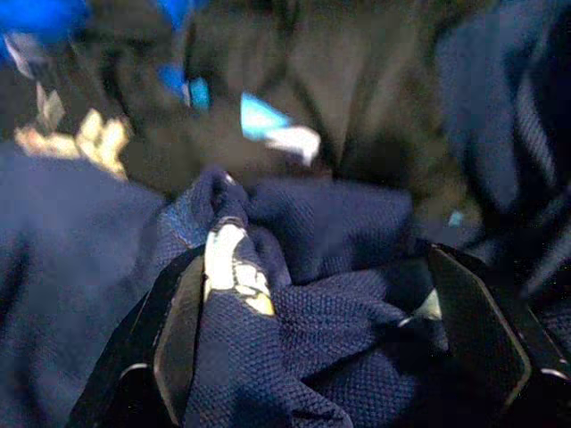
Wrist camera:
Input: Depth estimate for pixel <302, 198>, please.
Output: About 121 millimeters
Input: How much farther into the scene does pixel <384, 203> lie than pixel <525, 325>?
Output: About 55 millimeters
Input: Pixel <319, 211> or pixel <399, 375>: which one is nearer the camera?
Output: Pixel <399, 375>
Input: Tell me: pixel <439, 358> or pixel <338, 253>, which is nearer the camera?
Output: Pixel <439, 358>
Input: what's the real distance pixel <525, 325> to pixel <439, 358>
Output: About 32 millimeters
